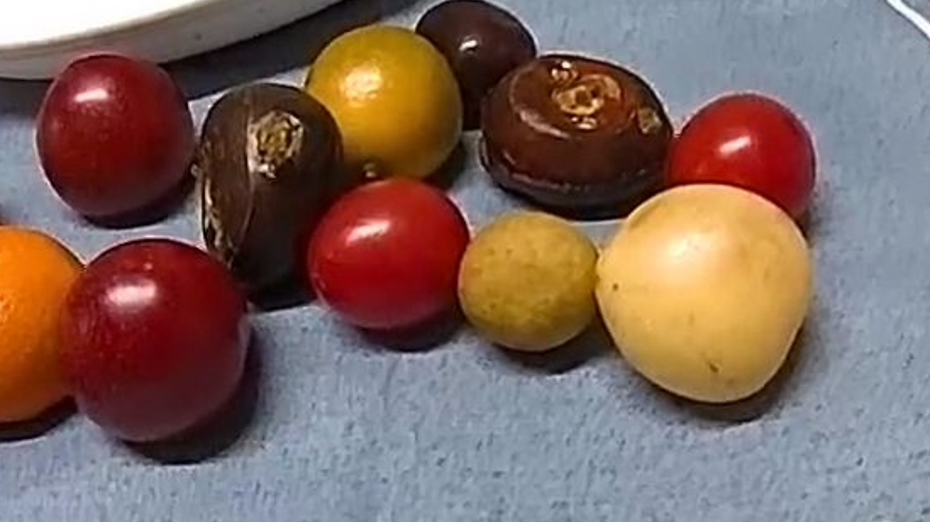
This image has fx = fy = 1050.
How much jaw opening does the red tomato near (x=388, y=244) require (centimetres)? No need to be exact.
Roughly 3 cm.

Tell which is farther away: the pale yellow fruit near (x=708, y=275) or the red tomato near (x=388, y=244).
The red tomato.

Width of the pale yellow fruit near (x=708, y=275) greater than 7 cm?
No.

I'd like to know the distance between the pale yellow fruit near (x=708, y=275) and the red tomato near (x=388, y=244). (Unit: centimetres) No need to be exact.
Roughly 6 cm.

Say the depth of the small tan fruit near (x=529, y=275). (Unit: centimetres) No need to be exact.
Roughly 19 cm.

